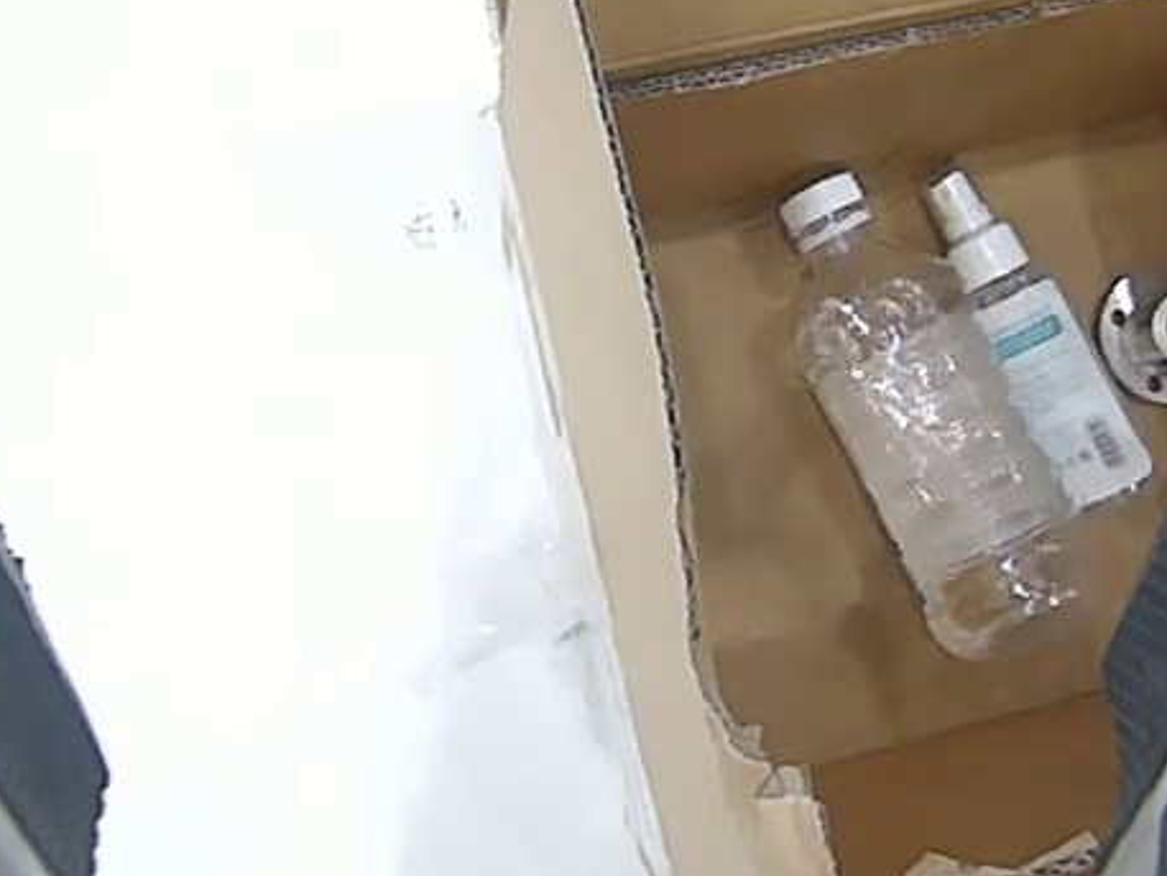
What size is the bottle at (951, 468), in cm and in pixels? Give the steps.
True size ~ 18.2 cm
Edges: (812, 185), (1030, 627)
Size in pixels = sqrt((1030 - 812)**2 + (627 - 185)**2) = 493 px
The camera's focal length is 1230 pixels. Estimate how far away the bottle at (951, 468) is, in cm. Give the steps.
Distance = focal length * true size / size in pixels = 1230 * 18.2 / 493 = 45.4 cm
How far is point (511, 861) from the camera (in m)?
0.464
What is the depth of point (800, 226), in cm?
45.6
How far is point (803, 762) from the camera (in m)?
0.468
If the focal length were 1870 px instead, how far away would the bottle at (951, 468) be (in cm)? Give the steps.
Distance = focal length * true size / size in pixels = 1870 * 18.2 / 493 = 69.0 cm
